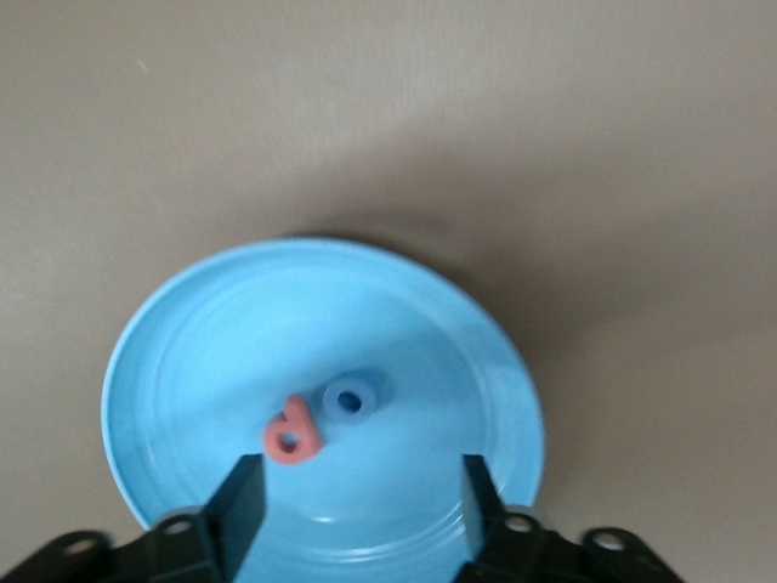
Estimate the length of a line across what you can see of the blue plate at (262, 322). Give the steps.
Physical span ≈ 19.0 cm
Edge pixels: (102, 410), (539, 410)
Apparent span = 539 - 102 = 437 px
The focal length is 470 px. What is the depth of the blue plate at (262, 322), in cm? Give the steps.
Depth = focal length × physical span / apparent span = 470 × 19.0 / 437 = 20.4 cm
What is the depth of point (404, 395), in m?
0.22
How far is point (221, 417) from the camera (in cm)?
22.6
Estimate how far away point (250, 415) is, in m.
0.23
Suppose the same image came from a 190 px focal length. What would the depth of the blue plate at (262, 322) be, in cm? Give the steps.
Depth = focal length × physical span / apparent span = 190 × 19.0 / 437 = 8.3 cm
